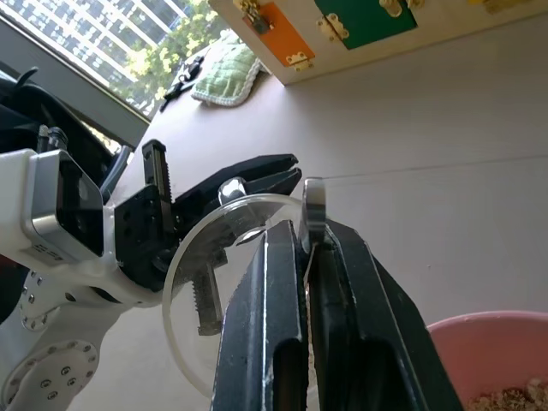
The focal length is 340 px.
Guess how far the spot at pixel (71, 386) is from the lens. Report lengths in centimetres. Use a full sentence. The camera is separated from the spot at pixel (71, 386) by 23 cm.
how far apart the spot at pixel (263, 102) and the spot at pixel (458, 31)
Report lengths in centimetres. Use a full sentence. The real-world distance between the spot at pixel (263, 102) and the spot at pixel (458, 31) is approximately 26 cm.
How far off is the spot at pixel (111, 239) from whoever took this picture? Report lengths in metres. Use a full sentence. In this image, the depth of the spot at pixel (111, 239) is roughly 0.18 m.
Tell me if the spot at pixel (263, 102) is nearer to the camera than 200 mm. No
